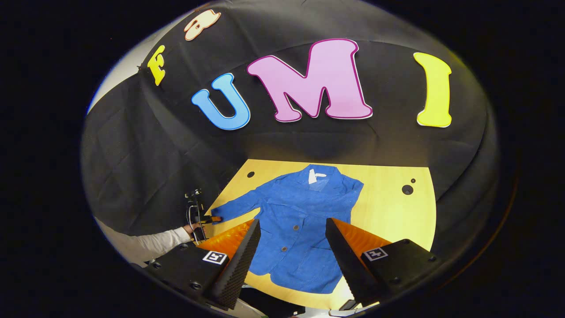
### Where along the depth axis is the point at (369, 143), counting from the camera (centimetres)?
49.5

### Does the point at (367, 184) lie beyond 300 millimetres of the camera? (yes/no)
Yes

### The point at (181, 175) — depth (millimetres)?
961

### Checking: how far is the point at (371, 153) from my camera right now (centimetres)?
53.9

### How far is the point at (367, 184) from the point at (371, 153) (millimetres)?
156

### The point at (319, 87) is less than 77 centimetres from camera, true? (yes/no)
Yes

